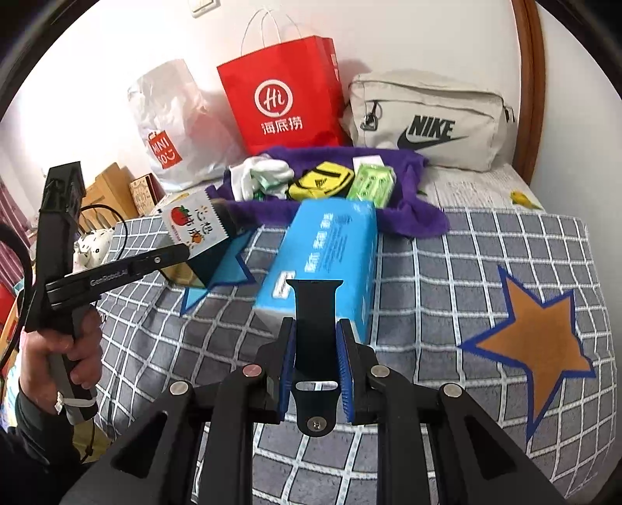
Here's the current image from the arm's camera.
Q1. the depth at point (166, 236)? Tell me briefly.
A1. Roughly 0.290 m from the viewpoint.

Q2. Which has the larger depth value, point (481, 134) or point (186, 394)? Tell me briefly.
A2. Point (481, 134) is further away.

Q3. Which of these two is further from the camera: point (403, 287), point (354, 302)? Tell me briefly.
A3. Point (403, 287), by depth.

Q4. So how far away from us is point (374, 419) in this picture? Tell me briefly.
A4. Looks like 0.064 m.

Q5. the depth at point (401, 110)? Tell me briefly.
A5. Depth: 0.355 m.

